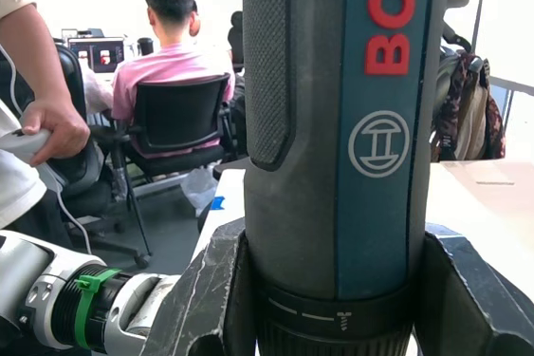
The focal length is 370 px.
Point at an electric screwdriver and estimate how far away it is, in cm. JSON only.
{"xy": [342, 32], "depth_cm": 5.7}
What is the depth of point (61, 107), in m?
0.64
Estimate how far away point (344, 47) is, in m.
0.06
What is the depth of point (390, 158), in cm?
6.3
